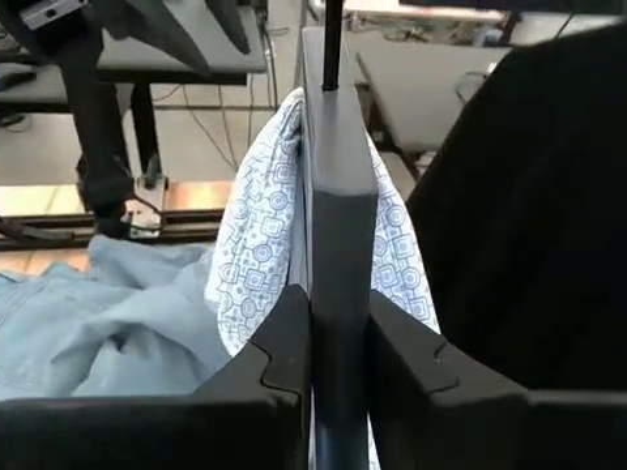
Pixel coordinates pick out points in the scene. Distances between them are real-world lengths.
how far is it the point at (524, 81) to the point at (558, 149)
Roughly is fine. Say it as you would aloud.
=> Three inches.
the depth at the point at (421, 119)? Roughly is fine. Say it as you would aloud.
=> Thirty-four inches.
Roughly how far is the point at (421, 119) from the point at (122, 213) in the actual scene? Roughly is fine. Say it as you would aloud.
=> Twenty-four inches.
